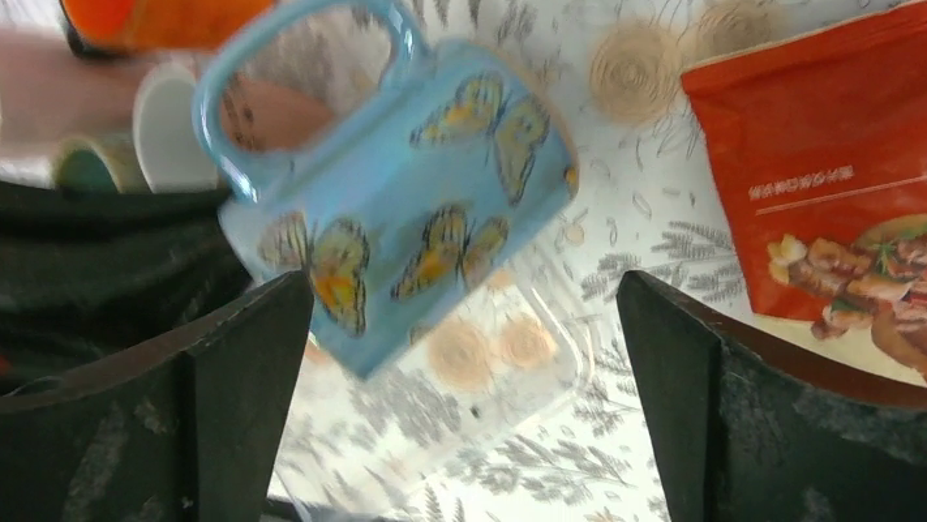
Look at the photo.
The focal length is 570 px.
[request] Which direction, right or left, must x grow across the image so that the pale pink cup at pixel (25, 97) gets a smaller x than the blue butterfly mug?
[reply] right
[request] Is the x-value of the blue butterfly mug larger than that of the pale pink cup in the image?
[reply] yes
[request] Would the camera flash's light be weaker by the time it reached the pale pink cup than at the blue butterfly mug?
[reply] yes
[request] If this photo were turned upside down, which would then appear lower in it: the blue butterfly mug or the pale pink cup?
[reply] the pale pink cup
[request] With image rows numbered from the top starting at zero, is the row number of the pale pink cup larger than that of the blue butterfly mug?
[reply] no
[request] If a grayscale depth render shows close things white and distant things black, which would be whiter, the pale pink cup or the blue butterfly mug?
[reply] the blue butterfly mug
